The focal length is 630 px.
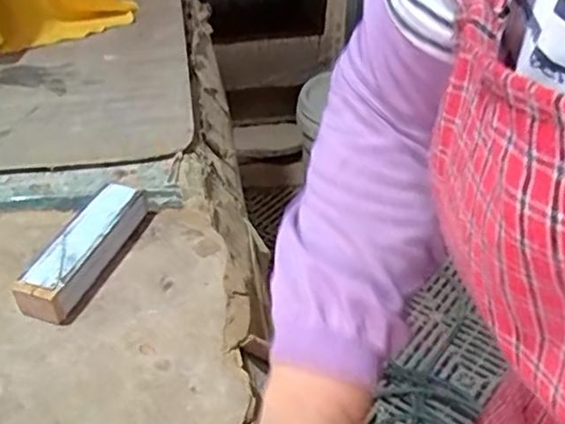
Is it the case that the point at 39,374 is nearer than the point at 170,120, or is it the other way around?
the point at 39,374

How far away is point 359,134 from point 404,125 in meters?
0.026

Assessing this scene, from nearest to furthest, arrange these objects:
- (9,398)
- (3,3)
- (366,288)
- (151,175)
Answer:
(366,288) → (9,398) → (151,175) → (3,3)

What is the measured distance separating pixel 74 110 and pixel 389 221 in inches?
21.98

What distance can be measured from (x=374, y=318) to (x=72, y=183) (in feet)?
1.390

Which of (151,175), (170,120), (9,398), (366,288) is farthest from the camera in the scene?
(170,120)

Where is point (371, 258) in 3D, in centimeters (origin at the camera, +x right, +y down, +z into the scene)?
(4.8, 2.6, 34.8)

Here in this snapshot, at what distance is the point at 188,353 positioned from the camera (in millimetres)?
465

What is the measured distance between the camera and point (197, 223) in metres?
0.598

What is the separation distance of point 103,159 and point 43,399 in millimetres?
327

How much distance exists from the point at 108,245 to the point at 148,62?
425mm

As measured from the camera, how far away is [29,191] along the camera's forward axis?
0.640m

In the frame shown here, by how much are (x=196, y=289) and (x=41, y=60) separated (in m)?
0.551

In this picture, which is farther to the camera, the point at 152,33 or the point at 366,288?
the point at 152,33

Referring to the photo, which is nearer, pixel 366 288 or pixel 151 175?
pixel 366 288

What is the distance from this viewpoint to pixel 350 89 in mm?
358

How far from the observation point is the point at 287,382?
34.2 cm

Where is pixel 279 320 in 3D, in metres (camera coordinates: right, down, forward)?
(-0.002, 0.064, 0.363)

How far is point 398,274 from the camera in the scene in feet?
1.158

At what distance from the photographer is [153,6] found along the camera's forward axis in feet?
3.465

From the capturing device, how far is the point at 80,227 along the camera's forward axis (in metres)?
0.528

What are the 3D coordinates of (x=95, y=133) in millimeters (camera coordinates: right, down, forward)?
(-223, -91, 741)

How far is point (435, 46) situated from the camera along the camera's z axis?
301 mm
